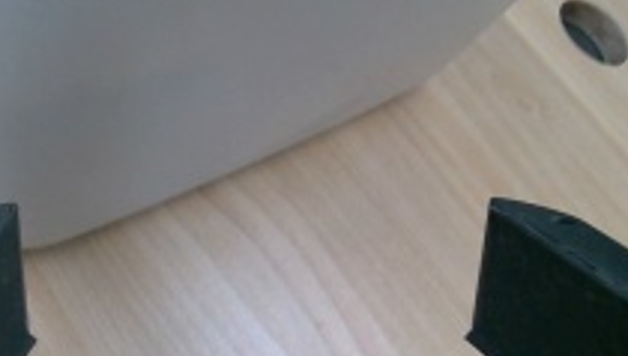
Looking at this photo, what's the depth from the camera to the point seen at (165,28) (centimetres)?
12 cm.
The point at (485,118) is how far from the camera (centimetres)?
35 cm.
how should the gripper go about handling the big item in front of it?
slowly, with a gentle grip near an edge
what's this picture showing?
A close wrist-camera view of a large smooth grey object on a pale wood-grain surface, with dark gripper fingers at the lower left and right and a round hole at the top right.
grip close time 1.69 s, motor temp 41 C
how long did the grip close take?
1.69 s
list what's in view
grey object, wood-grain surface, round hole, two dark gripper fingers
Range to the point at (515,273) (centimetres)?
9 cm.
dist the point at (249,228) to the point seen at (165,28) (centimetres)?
14 cm.
